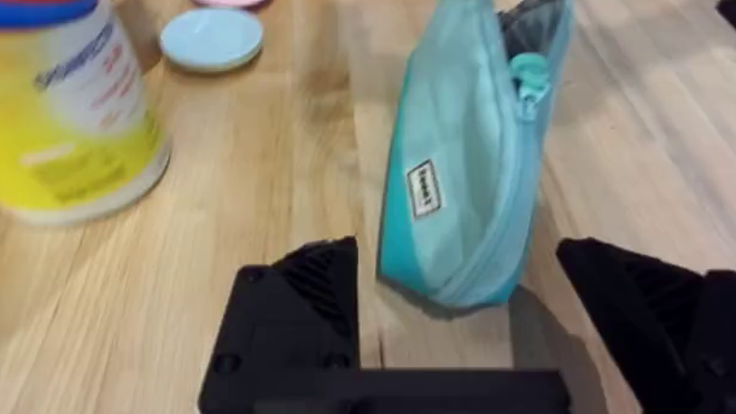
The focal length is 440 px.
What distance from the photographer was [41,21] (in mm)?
176

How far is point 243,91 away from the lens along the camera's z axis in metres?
0.338

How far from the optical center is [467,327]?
239 mm

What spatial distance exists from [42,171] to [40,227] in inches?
2.23

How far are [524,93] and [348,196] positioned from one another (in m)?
0.129

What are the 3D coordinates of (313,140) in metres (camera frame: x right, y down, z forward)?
(-0.039, -0.047, 0.312)

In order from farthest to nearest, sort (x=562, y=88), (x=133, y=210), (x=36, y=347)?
(x=562, y=88) > (x=133, y=210) > (x=36, y=347)

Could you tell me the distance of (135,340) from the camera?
0.725 ft

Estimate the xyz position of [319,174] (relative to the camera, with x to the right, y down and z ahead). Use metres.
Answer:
(-0.033, -0.022, 0.294)

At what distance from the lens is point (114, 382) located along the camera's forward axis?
8.23 inches

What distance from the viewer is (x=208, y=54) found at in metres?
0.342

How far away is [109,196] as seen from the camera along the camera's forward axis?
9.87 inches

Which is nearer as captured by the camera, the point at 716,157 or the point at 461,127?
the point at 461,127

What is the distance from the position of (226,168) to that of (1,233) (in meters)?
0.132

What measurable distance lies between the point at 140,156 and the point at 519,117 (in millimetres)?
209

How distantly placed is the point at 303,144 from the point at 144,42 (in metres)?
0.149

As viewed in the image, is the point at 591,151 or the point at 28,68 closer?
the point at 28,68

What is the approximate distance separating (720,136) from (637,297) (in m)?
0.296

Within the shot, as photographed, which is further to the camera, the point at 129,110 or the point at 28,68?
the point at 129,110

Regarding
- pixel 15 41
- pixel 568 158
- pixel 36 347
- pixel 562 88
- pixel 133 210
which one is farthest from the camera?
pixel 562 88

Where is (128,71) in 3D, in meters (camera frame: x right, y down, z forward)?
(-0.127, -0.071, 0.231)

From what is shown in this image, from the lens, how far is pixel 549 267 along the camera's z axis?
0.870ft

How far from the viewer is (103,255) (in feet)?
0.814
